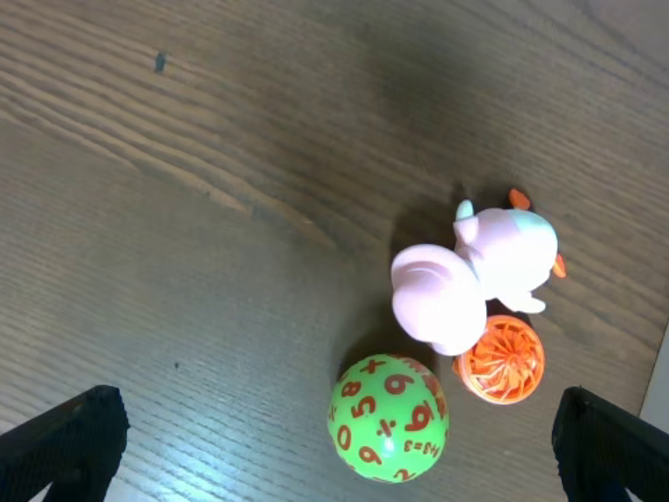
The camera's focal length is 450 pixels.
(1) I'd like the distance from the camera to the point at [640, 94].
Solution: 12.9 inches
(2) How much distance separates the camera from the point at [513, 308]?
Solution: 10.8 inches
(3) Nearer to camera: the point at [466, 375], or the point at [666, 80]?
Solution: the point at [466, 375]
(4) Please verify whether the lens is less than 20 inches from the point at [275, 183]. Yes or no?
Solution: yes
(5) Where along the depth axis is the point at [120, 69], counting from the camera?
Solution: 11.7 inches
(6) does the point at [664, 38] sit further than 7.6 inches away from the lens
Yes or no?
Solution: yes
